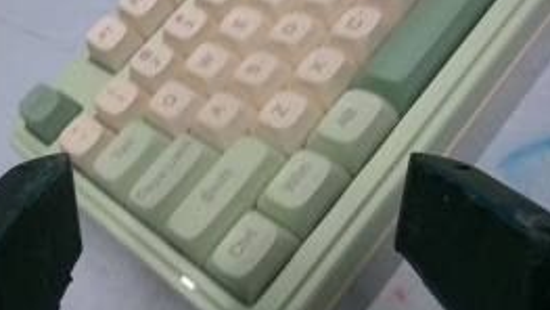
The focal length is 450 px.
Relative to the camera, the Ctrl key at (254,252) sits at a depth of 0.120 meters.
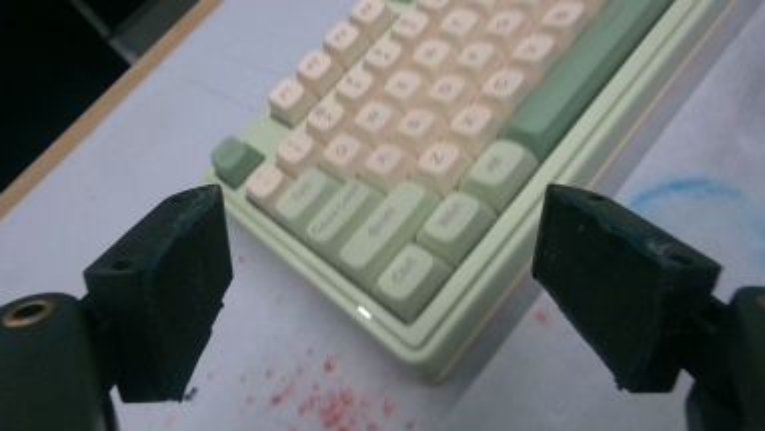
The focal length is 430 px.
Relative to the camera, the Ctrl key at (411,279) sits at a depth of 0.134 meters.
